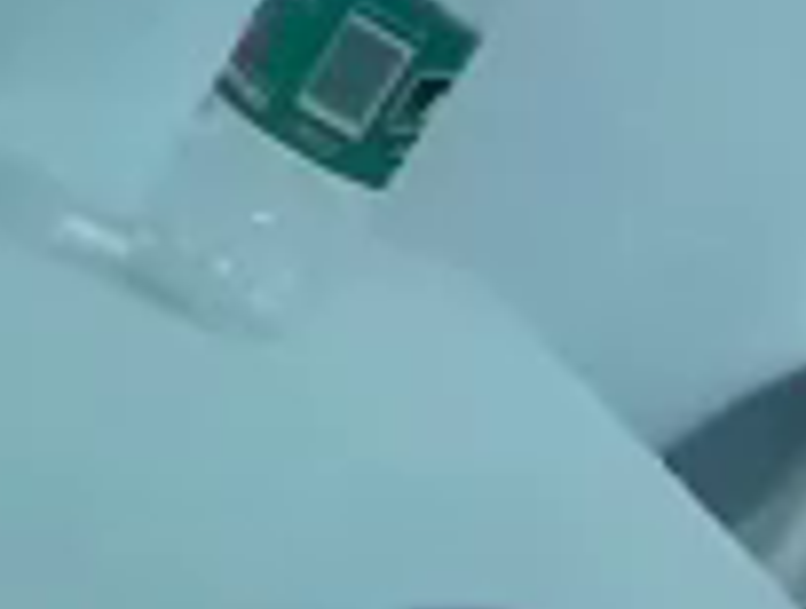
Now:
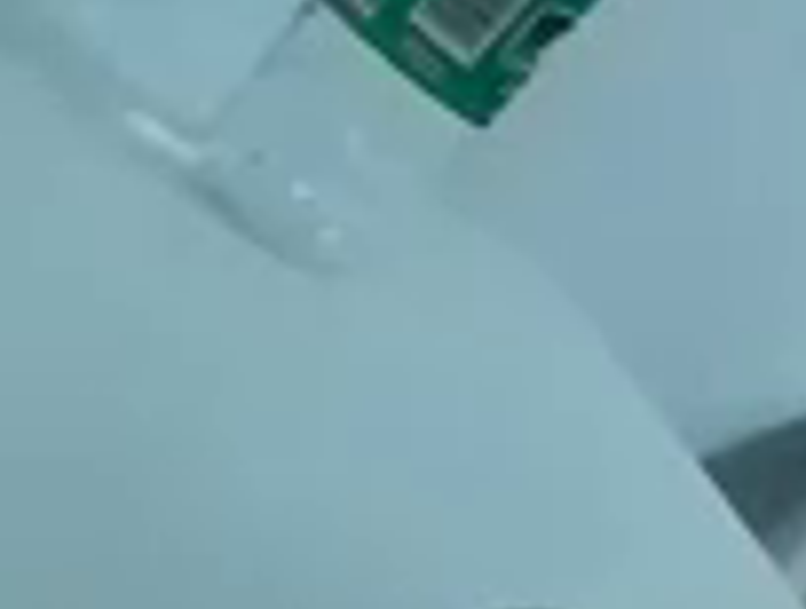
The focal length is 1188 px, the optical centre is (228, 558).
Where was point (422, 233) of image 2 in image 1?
[358, 275]
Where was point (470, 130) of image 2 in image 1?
[370, 192]
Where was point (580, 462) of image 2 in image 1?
[530, 468]
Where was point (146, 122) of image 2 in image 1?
[79, 222]
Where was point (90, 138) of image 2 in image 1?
[27, 251]
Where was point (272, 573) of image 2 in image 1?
out of view
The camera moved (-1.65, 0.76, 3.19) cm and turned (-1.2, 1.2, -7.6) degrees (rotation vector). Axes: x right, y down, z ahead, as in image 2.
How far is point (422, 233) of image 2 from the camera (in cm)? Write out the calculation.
Same point in image 1: (358, 275)
Lens distortion: too large to triangulate
Depth ≈ 47.0 cm
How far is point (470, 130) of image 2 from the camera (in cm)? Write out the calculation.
Same point in image 1: (370, 192)
Lens distortion: too large to triangulate
Depth ≈ 32.4 cm
